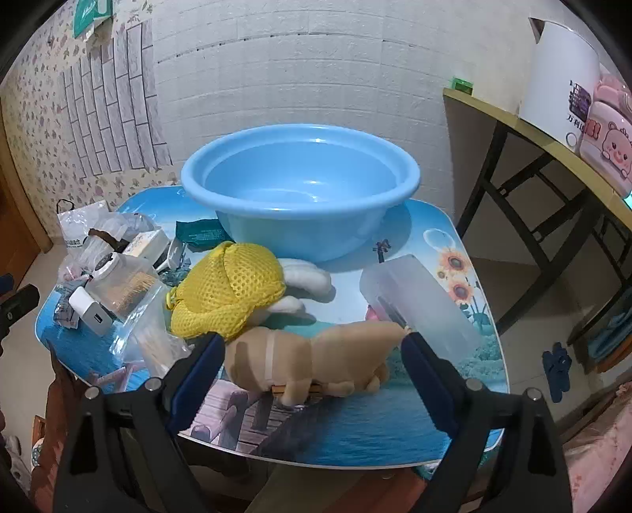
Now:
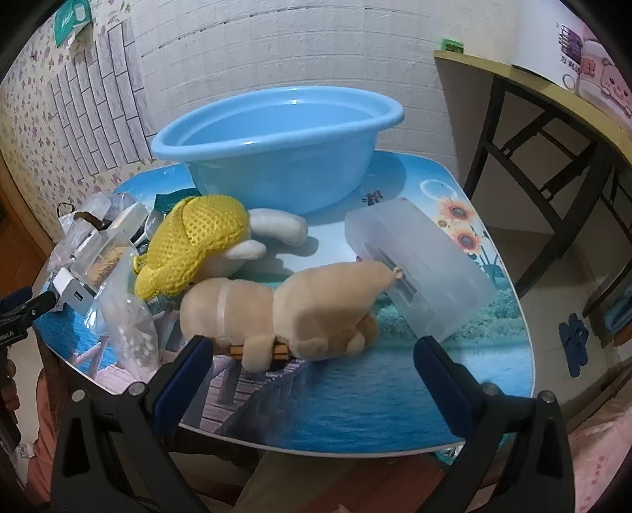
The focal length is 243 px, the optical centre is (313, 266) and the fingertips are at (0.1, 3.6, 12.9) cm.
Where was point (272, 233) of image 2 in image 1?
[302, 285]
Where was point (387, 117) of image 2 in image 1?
[406, 187]
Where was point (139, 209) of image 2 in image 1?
[160, 237]
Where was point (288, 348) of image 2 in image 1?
[321, 388]
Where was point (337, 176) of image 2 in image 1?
[357, 233]
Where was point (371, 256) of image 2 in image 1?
[384, 310]
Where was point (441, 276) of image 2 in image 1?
[439, 329]
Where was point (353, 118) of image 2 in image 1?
[375, 180]
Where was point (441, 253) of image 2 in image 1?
[440, 308]
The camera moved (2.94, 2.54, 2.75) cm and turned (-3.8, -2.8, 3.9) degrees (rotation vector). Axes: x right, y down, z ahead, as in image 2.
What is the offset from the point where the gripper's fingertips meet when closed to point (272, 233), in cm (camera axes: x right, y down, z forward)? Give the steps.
Match in image 1: (302, 285)
Lens distortion: small
With the camera's turn undone = (302, 285) rotated by (3.8, 2.8, -3.9) degrees = (315, 269)
Parallax in x = 315 − 272 = 43 px
Pixels from centre = 315 − 313 = 2 px
Depth = (focal length × move right − pixels from centre × move ahead) / parallax = (243 × 2.94 − 2 × 2.75) / 43 = (714.42 − 5.5) / 43 = 708.92 / 43 = 16.5 cm
Right of the camera = (x − centre x) × depth / focal length = (272 − 313) × 16.5 / 243 = -2.8 cm
Down from the camera = (y − centre y) × depth / focal length = (233 − 266) × 16.5 / 243 = -2.2 cm
Offset = (right, down, depth) − fingertips = (-2.8, -2.2, 16.5) − (0.1, 3.6, 12.9) = (-2.9, -5.8, 3.6) cm
If I closed now, would that point be between the fingertips? no
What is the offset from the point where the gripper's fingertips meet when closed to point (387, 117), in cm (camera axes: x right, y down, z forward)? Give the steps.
Match in image 1: (406, 187)
Lens distortion: too large to triangulate
Depth by eye ≈ 14.9 cm
Right of the camera ≈ 5.4 cm
Down from the camera ≈ -11.0 cm
Offset = (right, down, depth) − fingertips = (5.4, -11.0, 14.9) − (0.1, 3.6, 12.9) = (5.3, -14.6, 2.0) cm
If I closed now, would that point be between the fingertips? no
